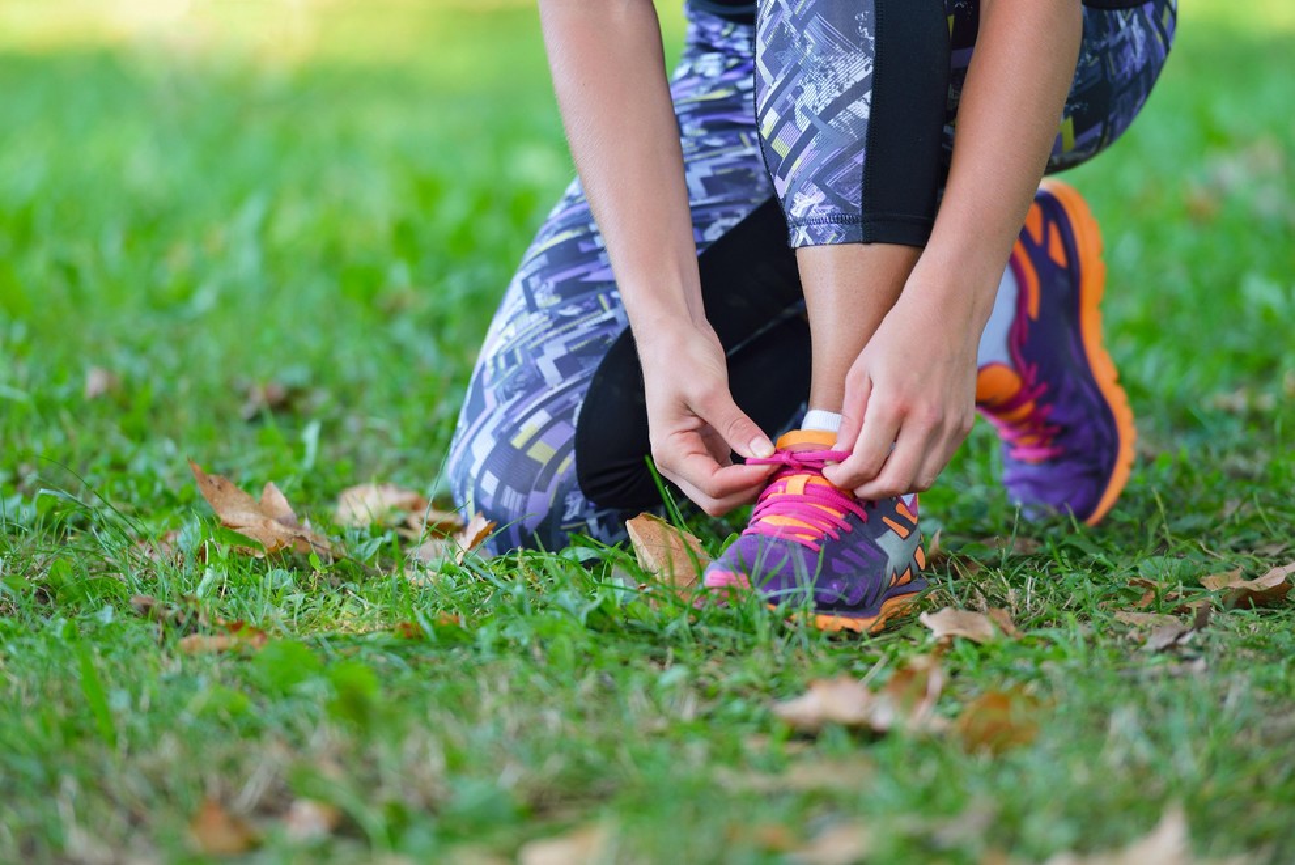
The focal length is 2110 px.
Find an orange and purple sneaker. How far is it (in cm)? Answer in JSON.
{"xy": [1060, 369], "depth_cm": 151.8}
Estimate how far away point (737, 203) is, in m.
1.458
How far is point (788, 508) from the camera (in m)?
1.188
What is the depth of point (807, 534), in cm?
117.5
